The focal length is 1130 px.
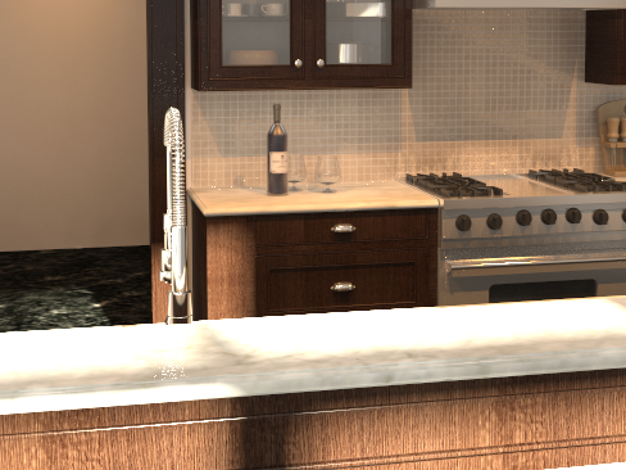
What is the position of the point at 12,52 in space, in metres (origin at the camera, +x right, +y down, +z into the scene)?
(-2.15, -1.31, 8.04)

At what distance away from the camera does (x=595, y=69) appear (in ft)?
16.8

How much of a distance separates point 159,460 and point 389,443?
1.11ft

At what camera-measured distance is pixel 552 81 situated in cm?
519

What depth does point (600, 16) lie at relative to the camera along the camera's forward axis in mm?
5023

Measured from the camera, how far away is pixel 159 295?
16.3 ft

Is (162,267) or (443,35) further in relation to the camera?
(443,35)

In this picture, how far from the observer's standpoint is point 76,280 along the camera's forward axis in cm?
732

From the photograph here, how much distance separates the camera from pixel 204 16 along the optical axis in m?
4.51

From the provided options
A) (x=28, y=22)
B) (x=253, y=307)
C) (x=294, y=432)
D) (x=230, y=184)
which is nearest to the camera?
(x=294, y=432)

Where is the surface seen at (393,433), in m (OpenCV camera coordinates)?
(0.12, 0.29, 1.73)

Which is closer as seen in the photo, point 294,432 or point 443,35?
point 294,432

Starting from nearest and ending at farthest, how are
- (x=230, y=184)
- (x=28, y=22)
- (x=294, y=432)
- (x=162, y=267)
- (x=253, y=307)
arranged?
1. (x=294, y=432)
2. (x=162, y=267)
3. (x=253, y=307)
4. (x=230, y=184)
5. (x=28, y=22)

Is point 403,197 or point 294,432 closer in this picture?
point 294,432

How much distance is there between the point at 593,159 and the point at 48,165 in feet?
14.4

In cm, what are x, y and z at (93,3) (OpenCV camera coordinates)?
(-160, -168, 810)

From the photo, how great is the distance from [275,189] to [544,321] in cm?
279

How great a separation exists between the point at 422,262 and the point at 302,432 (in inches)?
115

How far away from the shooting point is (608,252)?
4714 millimetres

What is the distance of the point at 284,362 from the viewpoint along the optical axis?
170cm

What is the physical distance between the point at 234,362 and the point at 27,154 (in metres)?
6.82

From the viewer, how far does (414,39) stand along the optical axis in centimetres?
502

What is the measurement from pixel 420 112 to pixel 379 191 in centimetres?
55
